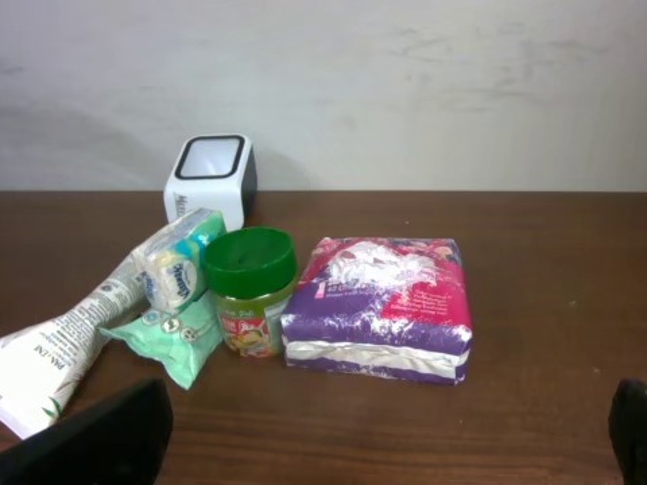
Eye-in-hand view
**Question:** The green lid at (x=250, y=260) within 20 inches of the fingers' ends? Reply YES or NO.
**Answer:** YES

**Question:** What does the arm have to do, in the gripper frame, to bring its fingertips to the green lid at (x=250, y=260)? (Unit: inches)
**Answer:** left 3.8 inches; down 2.8 inches; forward 8.0 inches

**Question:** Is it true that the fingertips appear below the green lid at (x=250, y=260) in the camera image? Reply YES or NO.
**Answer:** YES

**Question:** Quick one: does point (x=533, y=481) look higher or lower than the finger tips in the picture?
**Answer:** lower

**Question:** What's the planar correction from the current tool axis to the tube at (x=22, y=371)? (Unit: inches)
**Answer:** left 9.2 inches; down 4.7 inches

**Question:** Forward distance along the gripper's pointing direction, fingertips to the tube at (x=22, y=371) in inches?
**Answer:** approx. 5.7 inches

